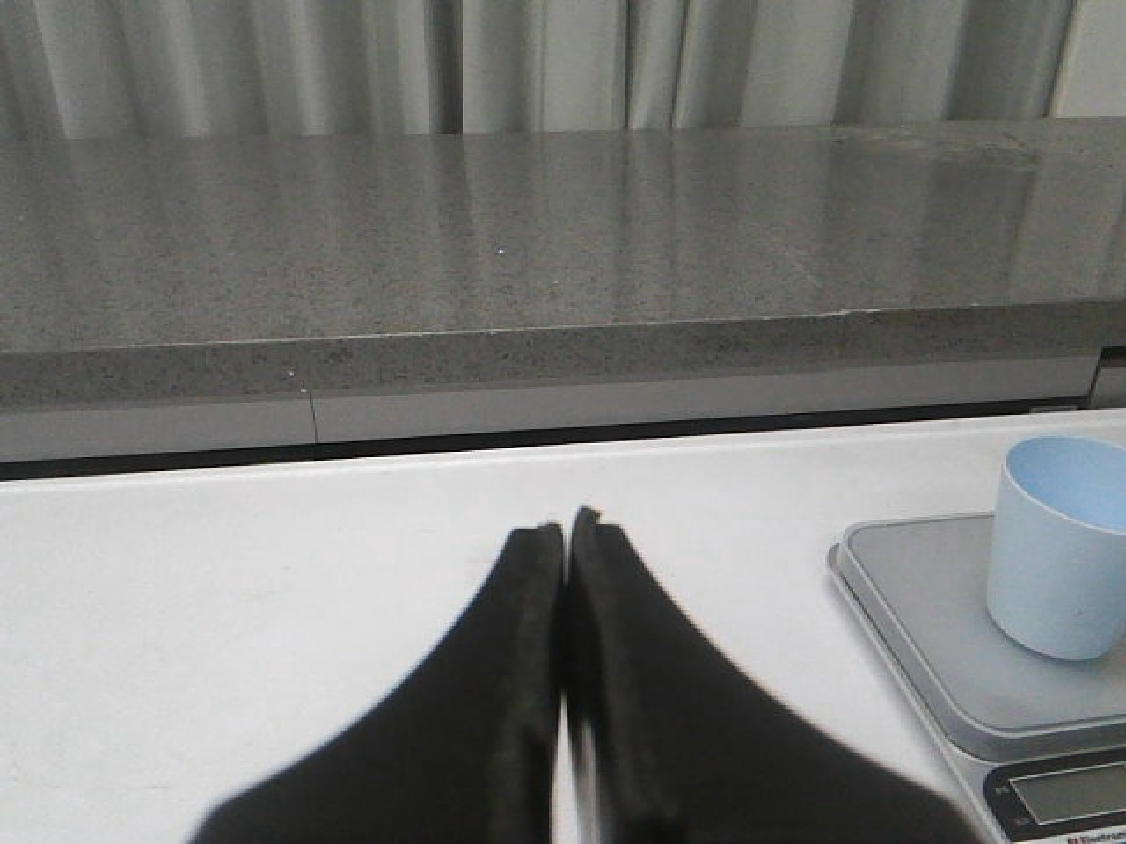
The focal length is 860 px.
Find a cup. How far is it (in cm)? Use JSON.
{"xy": [1058, 558], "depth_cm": 36.7}
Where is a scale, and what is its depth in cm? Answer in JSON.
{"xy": [1026, 725], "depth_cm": 36.8}
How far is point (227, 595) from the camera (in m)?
0.490
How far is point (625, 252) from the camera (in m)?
0.714
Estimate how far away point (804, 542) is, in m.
0.531
